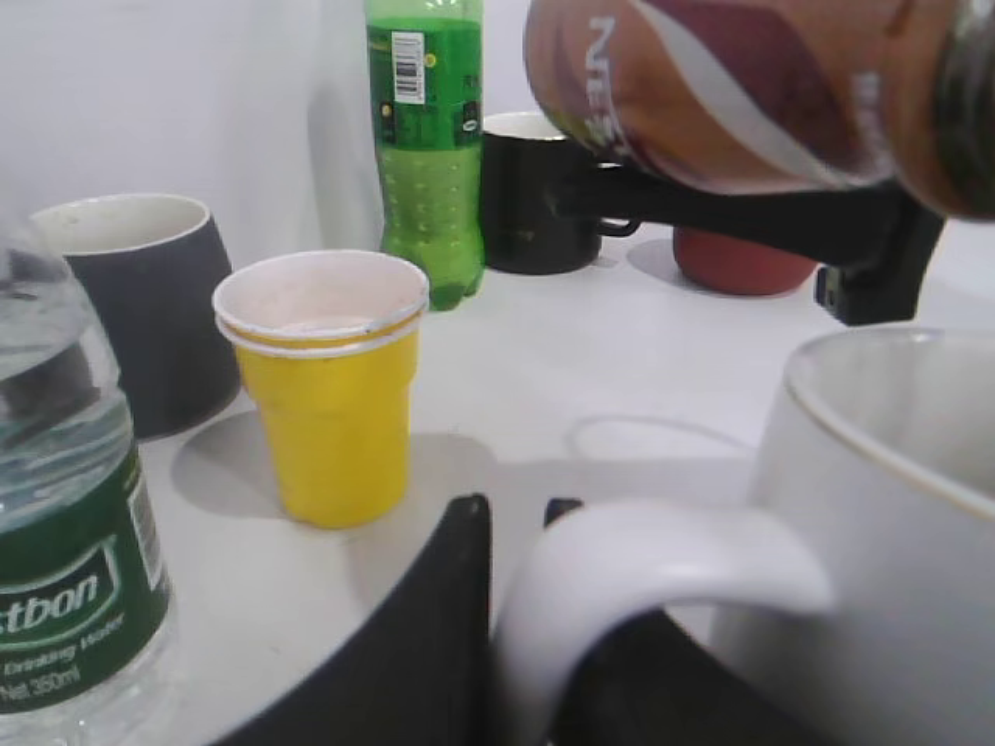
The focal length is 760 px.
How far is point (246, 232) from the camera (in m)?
0.458
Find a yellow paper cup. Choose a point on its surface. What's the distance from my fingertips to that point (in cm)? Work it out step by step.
Where the fingertips would meet: pixel (512, 546), depth ≈ 12.0 cm
Yellow paper cup: pixel (328, 390), depth ≈ 24.2 cm
Ahead = object depth - fingertip depth = 24.2 - 12.0 = 12.2 cm
Right of the fingertips ≈ -5.6 cm
Down from the fingertips ≈ -1.7 cm
Distance = sqrt(ahead^2 + right^2 + down^2) = sqrt(12.2^2 + (-5.6)^2 + (-1.7)^2) = 13.5 cm
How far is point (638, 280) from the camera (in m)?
0.479
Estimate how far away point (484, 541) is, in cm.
10.1
